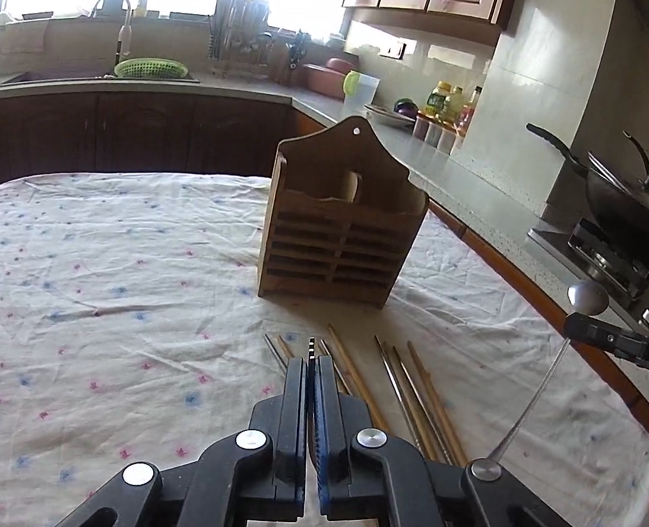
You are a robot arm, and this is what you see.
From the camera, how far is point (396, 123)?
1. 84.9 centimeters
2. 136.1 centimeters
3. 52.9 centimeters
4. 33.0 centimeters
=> 2.
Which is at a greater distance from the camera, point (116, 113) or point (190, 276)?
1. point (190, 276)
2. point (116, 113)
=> 2.
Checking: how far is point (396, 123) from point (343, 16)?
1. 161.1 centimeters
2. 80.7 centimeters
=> 2.
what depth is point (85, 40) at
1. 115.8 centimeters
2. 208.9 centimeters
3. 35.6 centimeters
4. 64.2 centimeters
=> 1.
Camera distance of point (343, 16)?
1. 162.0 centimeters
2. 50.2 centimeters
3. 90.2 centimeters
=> 1.
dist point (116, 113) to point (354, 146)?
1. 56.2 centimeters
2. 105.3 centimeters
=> 2.
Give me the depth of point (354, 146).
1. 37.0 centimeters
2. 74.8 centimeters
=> 1.
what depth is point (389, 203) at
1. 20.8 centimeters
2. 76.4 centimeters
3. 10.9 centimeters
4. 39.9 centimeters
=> 4.
